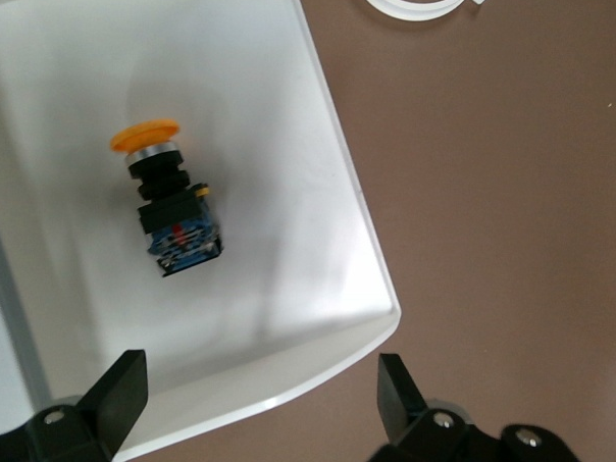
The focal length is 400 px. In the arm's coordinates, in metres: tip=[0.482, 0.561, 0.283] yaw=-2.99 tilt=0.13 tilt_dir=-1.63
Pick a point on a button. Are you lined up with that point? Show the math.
Button: pixel (167, 203)
Where the gripper would land: (269, 318)
Error right in the image ~ -0.053 m
Error up in the image ~ 0.070 m
Image right, in the arm's axes = (cos(yaw), sin(yaw)) = (cos(-2.99), sin(-2.99)) = (-0.989, -0.151)
Image up, in the arm's axes = (-sin(yaw), cos(yaw)) = (0.151, -0.989)
Move = error right * image right + error up * image up = -0.053 * (-0.989, -0.151) + 0.070 * (0.151, -0.989) = (0.063, -0.061) m
Goal = tip + move = (0.482, 0.561) + (0.063, -0.061) = (0.545, 0.500) m
Length of the move = sqrt(0.063**2 + (-0.061)**2) = 0.088 m
Lined up (within 0.02 m)? 0.088 >= 0.02, so no
